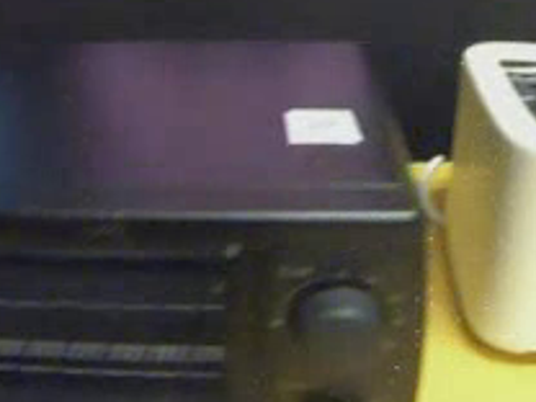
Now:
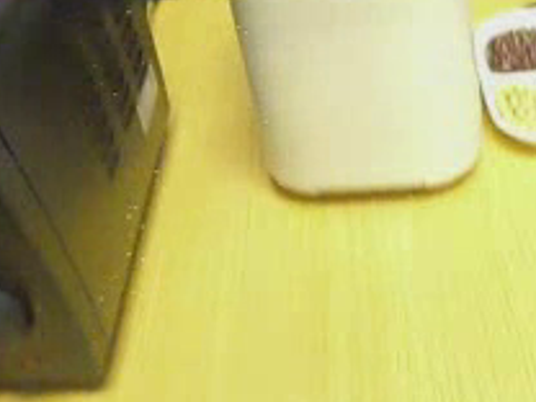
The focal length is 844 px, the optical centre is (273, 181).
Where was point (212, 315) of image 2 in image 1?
out of view
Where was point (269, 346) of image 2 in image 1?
out of view
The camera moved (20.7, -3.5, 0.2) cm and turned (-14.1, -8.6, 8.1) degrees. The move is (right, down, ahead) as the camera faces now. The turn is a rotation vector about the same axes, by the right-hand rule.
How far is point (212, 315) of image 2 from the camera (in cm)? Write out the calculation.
Match in image 1: out of view, so can't triangulate
Depth by eye: about 42.1 cm
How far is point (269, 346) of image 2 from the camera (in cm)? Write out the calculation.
Match in image 1: out of view, so can't triangulate
Depth by eye: about 39.7 cm
